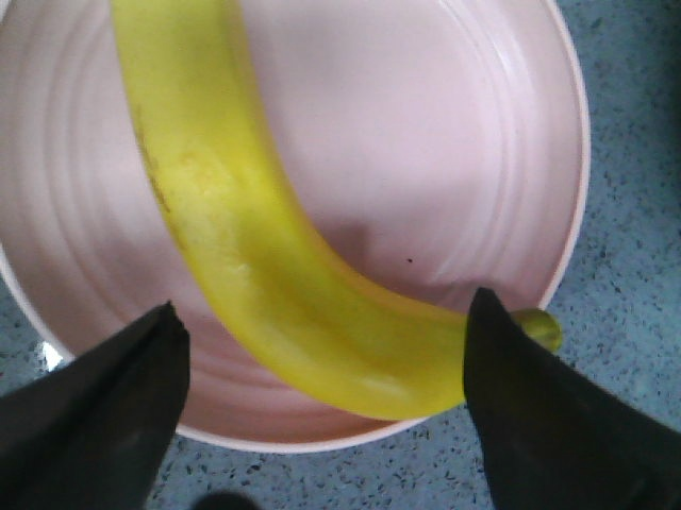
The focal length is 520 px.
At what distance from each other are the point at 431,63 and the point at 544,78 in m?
0.042

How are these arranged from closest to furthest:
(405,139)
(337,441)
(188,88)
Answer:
(188,88), (337,441), (405,139)

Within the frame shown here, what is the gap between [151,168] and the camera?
0.471ft

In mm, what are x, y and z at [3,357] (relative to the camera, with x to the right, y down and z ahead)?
(-114, 43, 177)

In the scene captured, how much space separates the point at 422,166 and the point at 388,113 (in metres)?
0.024

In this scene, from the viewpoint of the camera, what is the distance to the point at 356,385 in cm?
15.1

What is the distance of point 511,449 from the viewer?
0.095 m

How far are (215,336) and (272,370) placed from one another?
37 mm

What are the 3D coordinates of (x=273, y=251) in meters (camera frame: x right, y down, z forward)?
(-0.019, 0.006, 0.145)

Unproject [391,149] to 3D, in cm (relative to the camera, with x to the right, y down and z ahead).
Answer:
(1.9, -3.1, 19.7)

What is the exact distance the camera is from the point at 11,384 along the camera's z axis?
0.582 feet

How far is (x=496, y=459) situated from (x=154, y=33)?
130 millimetres

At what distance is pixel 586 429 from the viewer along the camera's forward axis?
0.242 feet

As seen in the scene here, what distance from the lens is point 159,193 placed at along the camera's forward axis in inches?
5.71

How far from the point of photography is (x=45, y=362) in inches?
7.06

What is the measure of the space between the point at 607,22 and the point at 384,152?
11.0 centimetres

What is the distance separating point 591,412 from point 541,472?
1.7 cm

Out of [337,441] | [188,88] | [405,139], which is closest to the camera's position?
[188,88]

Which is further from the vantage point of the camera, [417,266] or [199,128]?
[417,266]

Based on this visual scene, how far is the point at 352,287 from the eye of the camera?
0.155 meters

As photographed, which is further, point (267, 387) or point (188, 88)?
point (267, 387)

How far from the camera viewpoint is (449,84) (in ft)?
0.650
